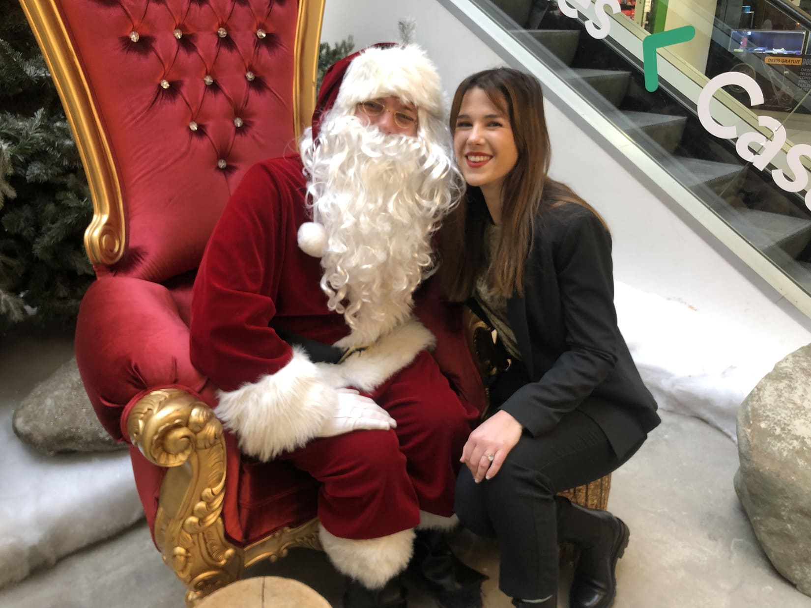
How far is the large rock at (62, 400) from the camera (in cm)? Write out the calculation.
Opposite edges: (71, 358), (124, 448)
Actual size ~ 31.5 cm
Apparent size = sqrt((124 - 71)**2 + (448 - 358)**2) = 104 px
Focal length ~ 580 px
Distance = focal length * actual size / apparent size = 580 * 31.5 / 104 = 175.7 cm
